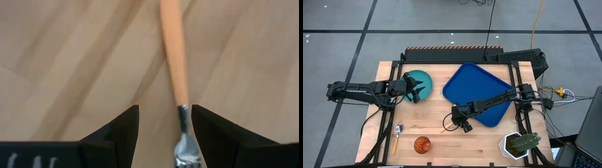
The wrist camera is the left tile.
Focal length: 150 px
Operator: what depth is the fork at 176,80 at
Round it. Spell it out.
Robot: fourteen centimetres
Operator: In the gripper's frame, where vertically is the fork at 176,80 compared with the gripper's line of pointing? Round it. Spell it out.
Robot: one centimetre up
